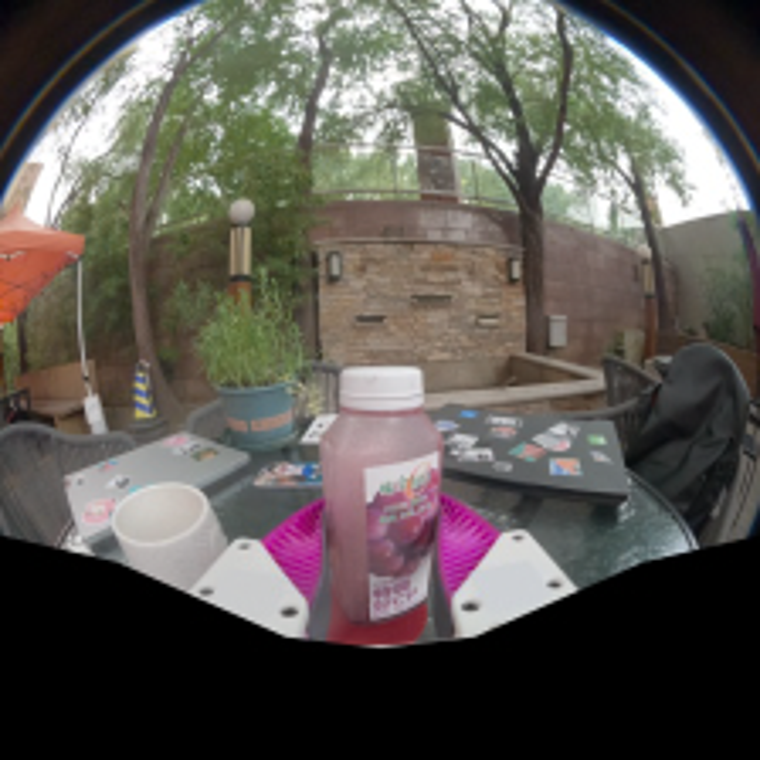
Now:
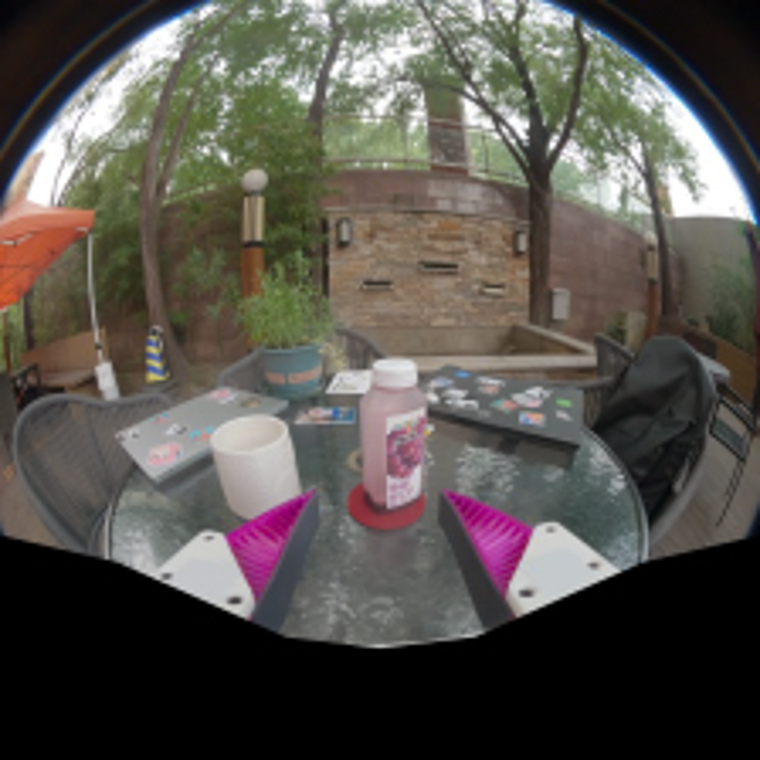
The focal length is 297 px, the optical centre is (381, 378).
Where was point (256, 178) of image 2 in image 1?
[242, 208]
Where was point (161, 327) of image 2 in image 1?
[148, 362]
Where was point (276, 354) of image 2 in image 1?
[236, 395]
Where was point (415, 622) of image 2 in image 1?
out of view
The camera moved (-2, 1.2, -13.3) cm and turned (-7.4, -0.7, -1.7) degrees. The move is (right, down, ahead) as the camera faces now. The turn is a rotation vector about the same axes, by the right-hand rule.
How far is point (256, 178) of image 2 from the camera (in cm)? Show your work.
Match in image 1: (242, 208)
Lens distortion: too large to triangulate
Estimated depth ≈ 195.3 cm
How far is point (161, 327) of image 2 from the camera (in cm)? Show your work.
Match in image 1: (148, 362)
Lens distortion: too large to triangulate
Estimated depth ≈ 253.9 cm
